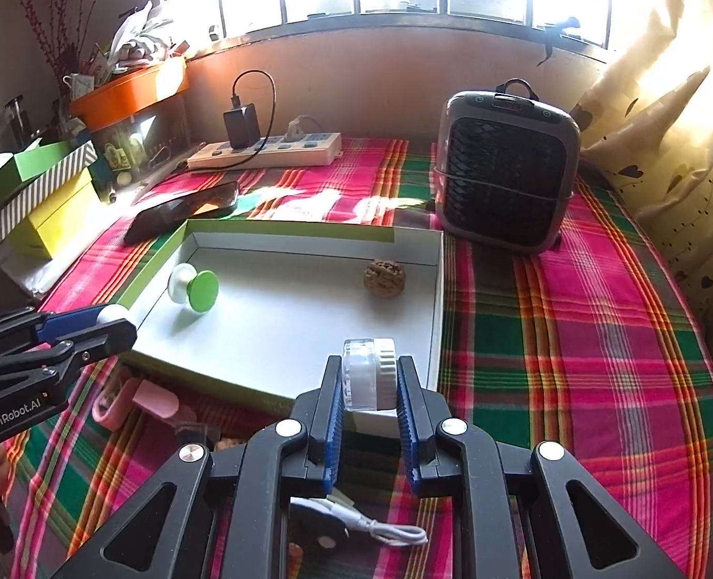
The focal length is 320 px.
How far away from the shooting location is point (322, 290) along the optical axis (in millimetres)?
244

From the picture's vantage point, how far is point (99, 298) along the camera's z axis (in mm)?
264

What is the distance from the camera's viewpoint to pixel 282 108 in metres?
0.521

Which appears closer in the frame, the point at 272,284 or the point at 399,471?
the point at 399,471

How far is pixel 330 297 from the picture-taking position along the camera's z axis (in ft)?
0.784

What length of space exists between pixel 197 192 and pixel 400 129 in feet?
1.124

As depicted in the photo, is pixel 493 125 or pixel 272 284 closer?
pixel 493 125

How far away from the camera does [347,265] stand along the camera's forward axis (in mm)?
262

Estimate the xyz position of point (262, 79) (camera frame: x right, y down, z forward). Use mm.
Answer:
(-180, -393, 488)

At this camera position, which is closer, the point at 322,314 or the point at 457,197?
the point at 322,314

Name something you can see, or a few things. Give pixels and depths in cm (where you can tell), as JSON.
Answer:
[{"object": "striped box", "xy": [42, 192]}, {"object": "grey desk fan", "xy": [506, 171], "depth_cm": 21.4}, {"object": "small white-and-clear round case", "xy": [368, 374]}, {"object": "orange tub", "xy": [129, 86], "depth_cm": 35.9}, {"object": "yellow box", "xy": [59, 220]}, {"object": "cream curtain", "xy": [679, 119]}]

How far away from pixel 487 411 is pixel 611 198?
404 mm

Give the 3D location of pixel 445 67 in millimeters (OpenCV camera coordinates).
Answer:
(137, -348, 400)

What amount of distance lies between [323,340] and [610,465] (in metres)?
0.209

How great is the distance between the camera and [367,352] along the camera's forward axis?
107 millimetres

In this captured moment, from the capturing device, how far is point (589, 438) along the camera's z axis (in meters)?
0.142

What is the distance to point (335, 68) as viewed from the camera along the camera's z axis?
449 millimetres

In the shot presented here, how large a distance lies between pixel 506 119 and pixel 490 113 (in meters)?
0.012
